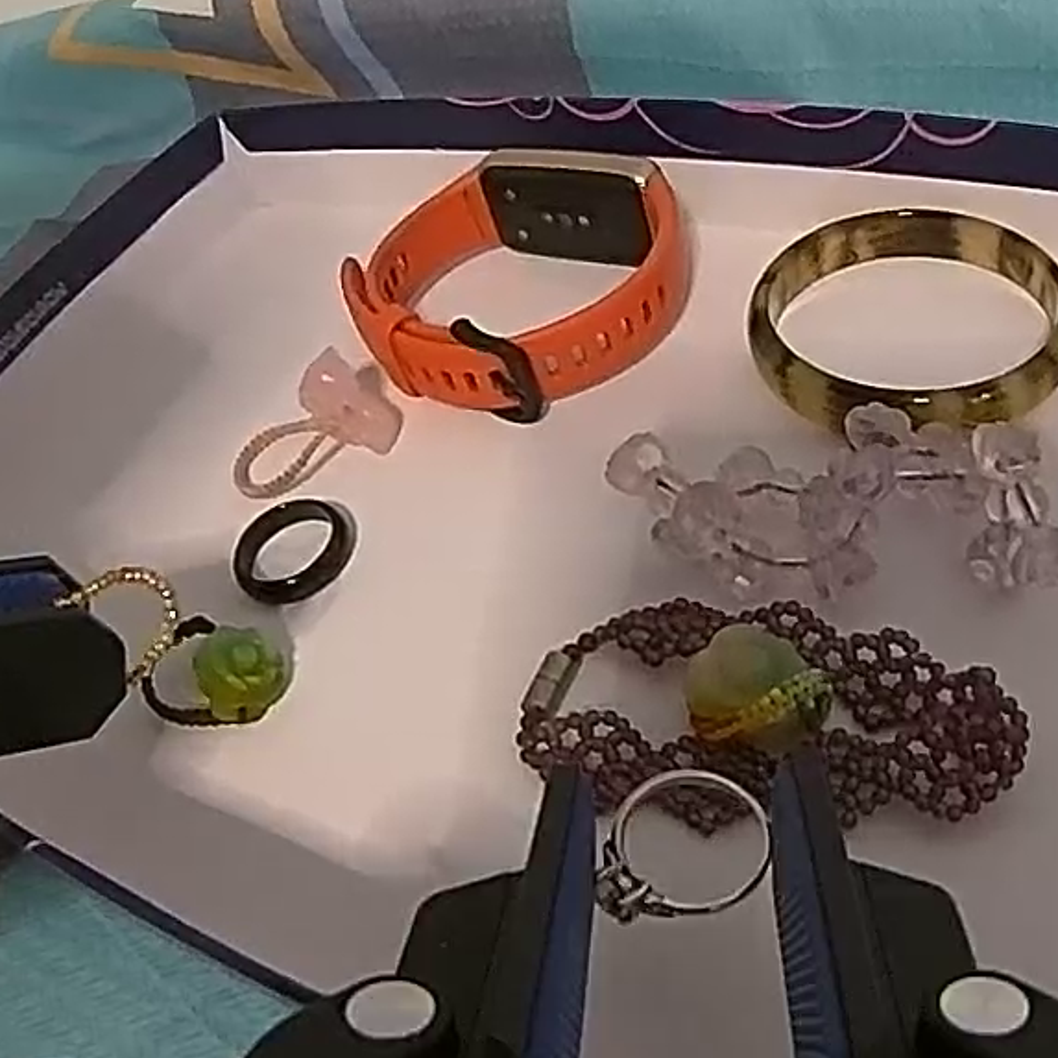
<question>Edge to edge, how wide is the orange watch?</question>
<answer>about 67 millimetres</answer>
